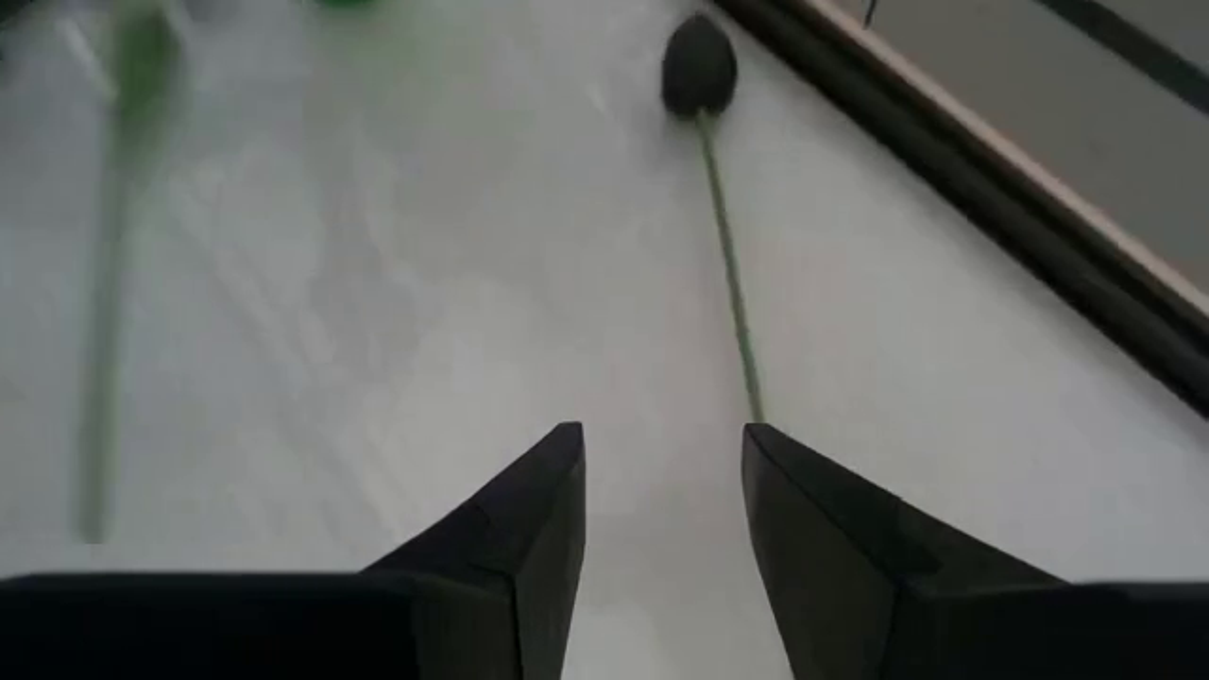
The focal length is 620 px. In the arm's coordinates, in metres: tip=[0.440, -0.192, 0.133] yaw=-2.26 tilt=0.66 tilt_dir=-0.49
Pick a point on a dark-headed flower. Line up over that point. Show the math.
Dark-headed flower: at (703, 78)
Spot straight below the gripper: (690, 489)
Gap right in the image ≈ 0.012 m
Gap up in the image ≈ 0.167 m
Image right, in the arm's axes = (cos(yaw), sin(yaw)) = (cos(-2.26), sin(-2.26)) = (-0.636, -0.772)
Image up, in the arm's axes = (-sin(yaw), cos(yaw)) = (0.772, -0.636)
Move = gap right × image right + gap up × image up = 0.012 × (-0.636, -0.772) + 0.167 × (0.772, -0.636) = (0.121, -0.115) m
Goal = tip + move = (0.440, -0.192) + (0.121, -0.115) = (0.561, -0.307) m
Length of the move = √(0.121² + (-0.115)²) = 0.167 m
Lined up already (within 0.02 m)? 0.167 ≥ 0.02, so no
